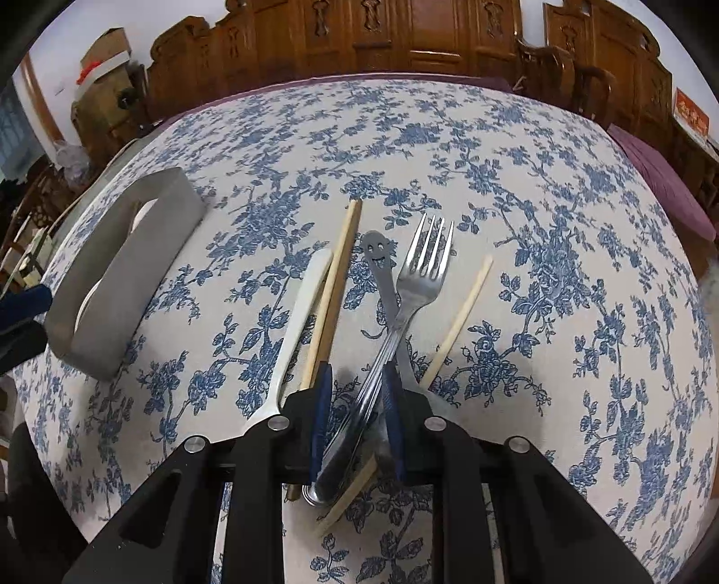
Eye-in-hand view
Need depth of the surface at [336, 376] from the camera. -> I'd say 14.3 centimetres.
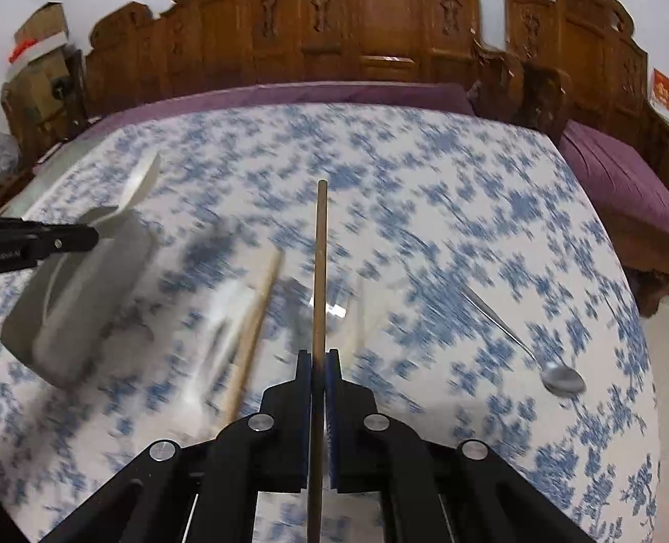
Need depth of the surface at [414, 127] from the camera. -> I'd say 48.3 centimetres.
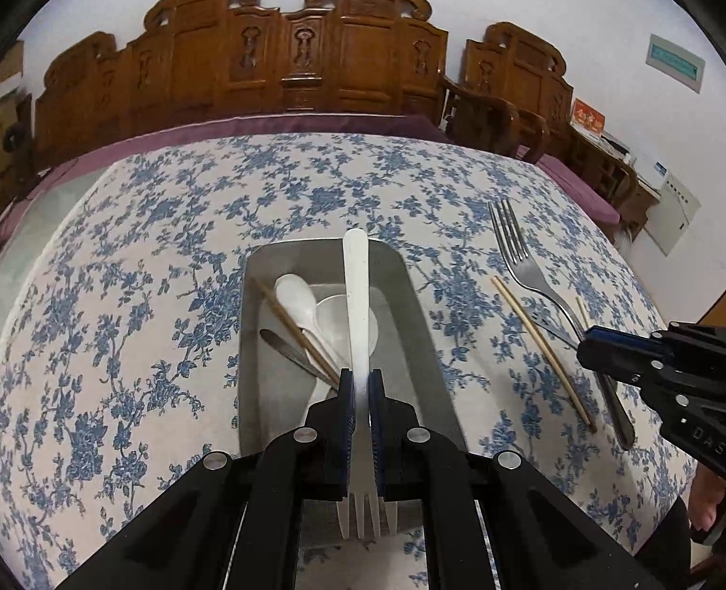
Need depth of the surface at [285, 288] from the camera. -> I'd say 23.1 centimetres.
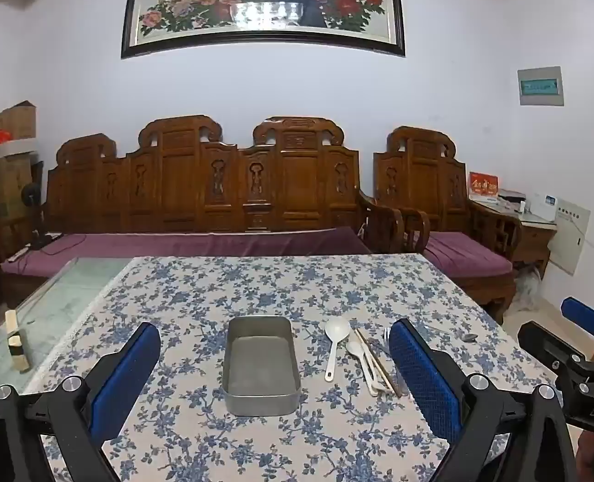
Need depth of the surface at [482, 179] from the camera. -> I'd say 167.1 centimetres.
